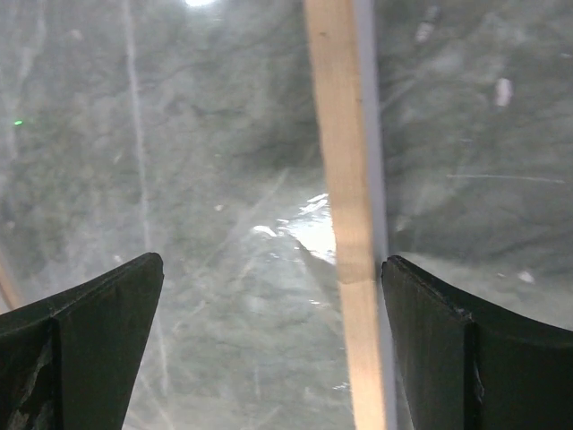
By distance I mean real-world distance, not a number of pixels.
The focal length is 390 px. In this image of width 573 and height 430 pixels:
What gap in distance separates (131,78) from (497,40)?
0.504 feet

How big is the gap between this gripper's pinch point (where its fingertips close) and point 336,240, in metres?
0.030

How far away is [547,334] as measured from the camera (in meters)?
0.071

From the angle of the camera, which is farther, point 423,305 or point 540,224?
point 540,224

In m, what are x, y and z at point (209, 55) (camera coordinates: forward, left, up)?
(0.160, 0.032, 0.066)

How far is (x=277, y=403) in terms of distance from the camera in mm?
240

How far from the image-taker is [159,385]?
29.5 cm

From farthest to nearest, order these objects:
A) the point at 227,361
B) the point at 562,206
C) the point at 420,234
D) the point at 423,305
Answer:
the point at 227,361, the point at 420,234, the point at 562,206, the point at 423,305

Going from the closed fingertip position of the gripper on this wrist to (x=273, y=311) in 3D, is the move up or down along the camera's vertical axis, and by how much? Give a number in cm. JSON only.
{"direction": "down", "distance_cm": 3.3}

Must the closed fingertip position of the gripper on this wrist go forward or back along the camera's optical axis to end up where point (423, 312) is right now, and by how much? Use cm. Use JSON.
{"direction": "back", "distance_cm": 4.6}

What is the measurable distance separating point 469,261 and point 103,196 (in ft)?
0.652

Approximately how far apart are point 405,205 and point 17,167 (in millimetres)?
251

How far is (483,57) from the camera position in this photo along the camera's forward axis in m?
0.120

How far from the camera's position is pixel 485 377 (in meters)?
0.072

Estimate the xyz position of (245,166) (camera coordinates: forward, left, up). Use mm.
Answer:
(176, 18, 22)

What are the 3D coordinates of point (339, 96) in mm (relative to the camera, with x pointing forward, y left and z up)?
(138, -19, 42)

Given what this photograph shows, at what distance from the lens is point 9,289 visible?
1.105ft

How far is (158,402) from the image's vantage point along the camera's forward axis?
30.6 centimetres

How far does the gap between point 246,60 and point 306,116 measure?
0.033 m

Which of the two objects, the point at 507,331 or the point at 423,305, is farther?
the point at 423,305

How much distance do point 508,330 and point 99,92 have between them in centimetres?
20.3

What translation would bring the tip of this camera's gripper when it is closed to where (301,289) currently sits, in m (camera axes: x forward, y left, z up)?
(0.042, -0.013, -0.019)

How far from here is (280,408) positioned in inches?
9.43

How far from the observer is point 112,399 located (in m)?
0.107

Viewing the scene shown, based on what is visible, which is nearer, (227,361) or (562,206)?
(562,206)

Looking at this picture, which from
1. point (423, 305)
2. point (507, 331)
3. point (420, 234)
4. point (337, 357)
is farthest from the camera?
point (337, 357)

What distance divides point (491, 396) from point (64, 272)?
0.297 metres
